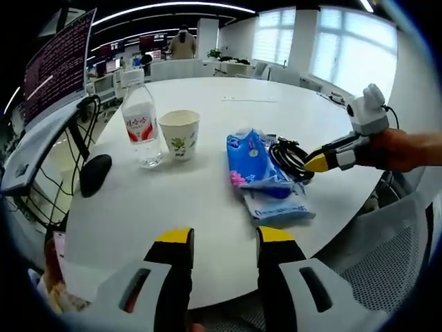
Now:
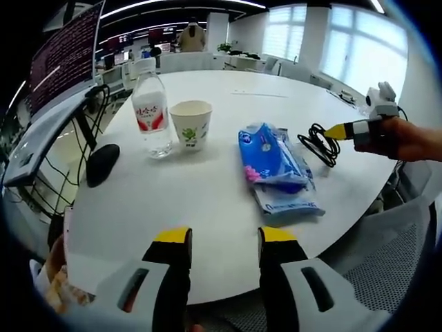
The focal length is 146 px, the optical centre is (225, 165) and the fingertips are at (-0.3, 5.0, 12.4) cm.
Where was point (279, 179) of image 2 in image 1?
[264, 184]
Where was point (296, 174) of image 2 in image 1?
[281, 178]
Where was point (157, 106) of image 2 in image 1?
[146, 117]
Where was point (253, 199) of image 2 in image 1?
[242, 205]
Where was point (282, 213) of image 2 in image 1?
[271, 218]
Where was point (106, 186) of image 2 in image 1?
[100, 196]
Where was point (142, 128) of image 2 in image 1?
[132, 139]
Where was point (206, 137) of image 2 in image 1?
[194, 146]
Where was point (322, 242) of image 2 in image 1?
[313, 245]
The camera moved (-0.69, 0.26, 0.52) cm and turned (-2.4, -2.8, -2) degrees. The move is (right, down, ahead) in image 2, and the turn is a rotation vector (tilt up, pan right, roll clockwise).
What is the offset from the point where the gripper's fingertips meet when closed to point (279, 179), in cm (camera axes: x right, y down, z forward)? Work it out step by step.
In image 1: (264, 184)
Lens distortion: small
With the camera's turn undone = (264, 184) rotated by (2.4, 2.8, 2) degrees = (271, 180)
Disparity in x = 271 - 279 = -8 px, too small to triangulate
Depth: about 19.5 cm
Right of the camera: about 7.7 cm
Down from the camera: about 2.1 cm
Offset = (right, down, depth) - fingertips = (7.7, 2.1, 19.5) - (-0.3, 5.0, 12.4) = (8.0, -2.9, 7.1) cm
Between the fingers? no
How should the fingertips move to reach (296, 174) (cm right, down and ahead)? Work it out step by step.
In image 1: (281, 178)
Lens distortion: small
With the camera's turn undone = (281, 178) rotated by (2.4, 2.8, 2) degrees = (289, 174)
Disparity in x = 289 - 296 = -7 px, too small to triangulate
Depth: about 19.8 cm
Right of the camera: about 10.6 cm
Down from the camera: about 1.4 cm
Offset = (right, down, depth) - fingertips = (10.6, 1.4, 19.8) - (-0.3, 5.0, 12.4) = (10.9, -3.6, 7.4) cm
Between the fingers? no
